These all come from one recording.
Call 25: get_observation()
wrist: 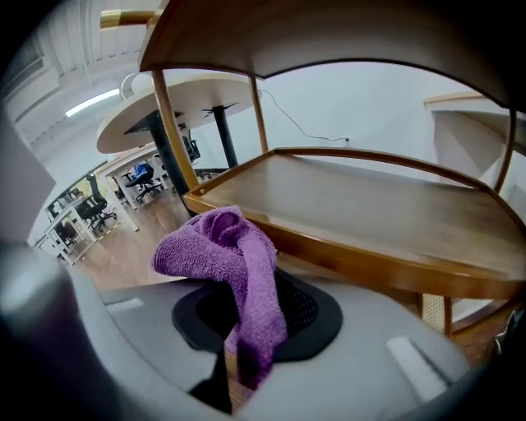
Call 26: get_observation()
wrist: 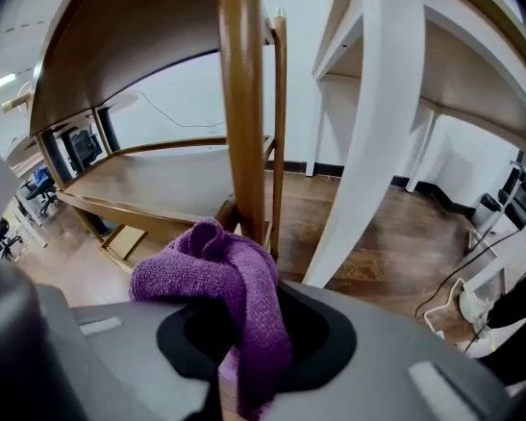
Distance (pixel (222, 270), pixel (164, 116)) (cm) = 153
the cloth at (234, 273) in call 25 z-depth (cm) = 7
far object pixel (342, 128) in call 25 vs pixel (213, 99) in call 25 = pixel (342, 128) in call 25
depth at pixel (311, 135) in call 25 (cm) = 87
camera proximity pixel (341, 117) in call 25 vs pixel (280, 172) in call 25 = pixel (280, 172) in call 25
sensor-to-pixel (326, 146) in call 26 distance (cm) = 88
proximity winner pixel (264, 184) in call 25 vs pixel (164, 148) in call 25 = pixel (264, 184) in call 25
